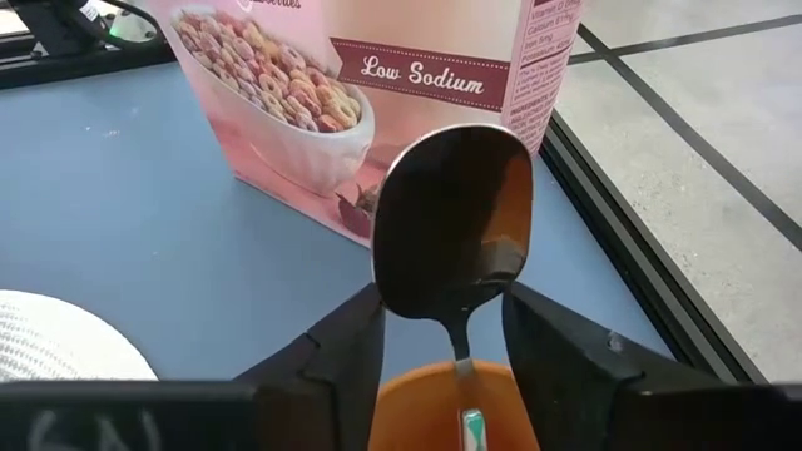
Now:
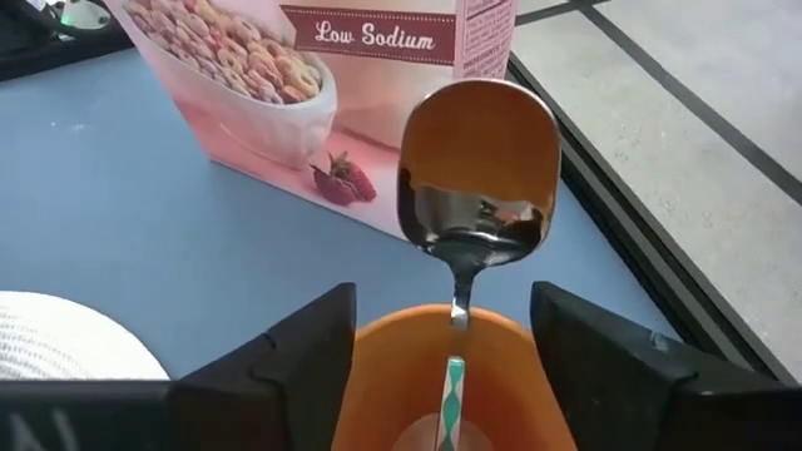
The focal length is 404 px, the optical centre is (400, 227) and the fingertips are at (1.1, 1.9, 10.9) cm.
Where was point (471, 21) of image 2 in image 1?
[524, 70]
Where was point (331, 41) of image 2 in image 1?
[376, 76]
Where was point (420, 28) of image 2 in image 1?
[471, 72]
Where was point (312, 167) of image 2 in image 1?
[339, 196]
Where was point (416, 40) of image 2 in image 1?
[465, 83]
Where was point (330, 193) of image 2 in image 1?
[352, 223]
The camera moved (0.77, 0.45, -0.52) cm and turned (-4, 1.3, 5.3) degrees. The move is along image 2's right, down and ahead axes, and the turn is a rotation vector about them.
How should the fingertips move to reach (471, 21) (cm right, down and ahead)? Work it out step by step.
In image 1: (524, 70)
Lens distortion: small
With the camera's turn undone = (524, 70) rotated by (4, -1.3, -5.3) degrees = (501, 27)
Disparity in x = 501 - 471 = 30 px
Pixels from centre = 501 - 400 = 101 px
Depth = (focal length * move right - pixels from centre * move ahead) / disparity = (404 * 0.77 - 101 * (-0.52)) / 30 = (311.08 - (-52.52)) / 30 = 363.6 / 30 = 12.1 cm
Right of the camera = (x - centre x) * depth / focal length = (471 - 400) * 12.1 / 404 = 2.1 cm
Down from the camera = (y - centre y) * depth / focal length = (21 - 227) * 12.1 / 404 = -6.2 cm
From the fingertips = (right, down, depth) - fingertips = (2.1, -6.2, 12.1) - (1.1, 1.9, 10.9) = (1.0, -8.1, 1.2) cm
Between the fingers? no
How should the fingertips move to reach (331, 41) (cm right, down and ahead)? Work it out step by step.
In image 1: (376, 76)
Lens distortion: small
With the camera's turn undone = (376, 76) rotated by (4, -1.3, -5.3) degrees = (350, 46)
Disparity in x = 350 - 331 = 19 px
Pixels from centre = 350 - 400 = -50 px
Depth = (focal length * move right - pixels from centre * move ahead) / disparity = (404 * 0.77 - (-50) * (-0.52)) / 19 = (311.08 - 26) / 19 = 285.08 / 19 = 15.0 cm
Right of the camera = (x - centre x) * depth / focal length = (331 - 400) * 15.0 / 404 = -2.6 cm
Down from the camera = (y - centre y) * depth / focal length = (41 - 227) * 15.0 / 404 = -6.9 cm
From the fingertips = (right, down, depth) - fingertips = (-2.6, -6.9, 15.0) - (1.1, 1.9, 10.9) = (-3.7, -8.8, 4.1) cm
Between the fingers? no
